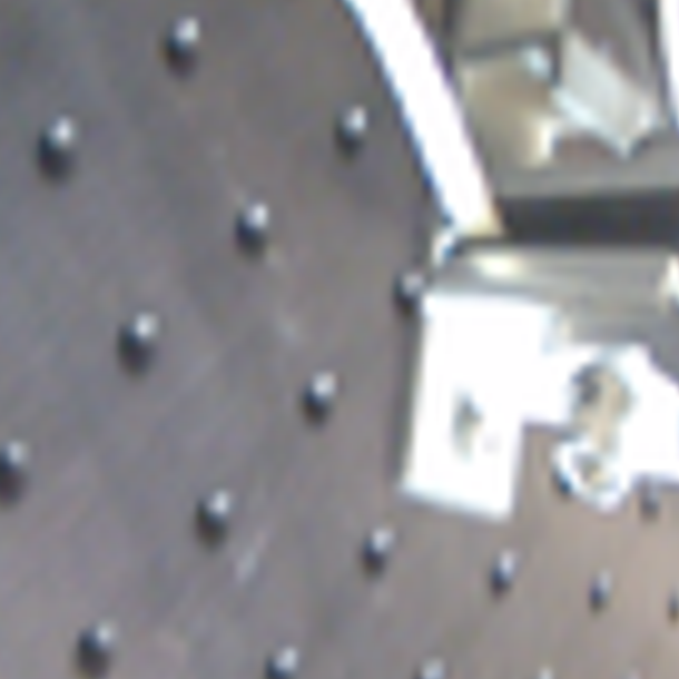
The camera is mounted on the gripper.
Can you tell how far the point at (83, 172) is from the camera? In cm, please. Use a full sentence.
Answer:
The camera sees the point at (83, 172) at a depth of 14.4 centimetres.
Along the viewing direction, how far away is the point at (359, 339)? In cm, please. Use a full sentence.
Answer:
The distance from the camera to the point at (359, 339) is 17.8 centimetres.
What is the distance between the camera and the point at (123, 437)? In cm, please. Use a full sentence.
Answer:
Along the camera's viewing axis, the point at (123, 437) is 14.9 centimetres out.
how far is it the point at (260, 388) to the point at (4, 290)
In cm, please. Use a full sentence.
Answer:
Between the point at (260, 388) and the point at (4, 290), the distance is 4.4 centimetres.
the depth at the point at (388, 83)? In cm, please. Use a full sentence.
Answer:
The point at (388, 83) is at a depth of 18.2 centimetres.
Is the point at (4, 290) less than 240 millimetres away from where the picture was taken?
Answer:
yes
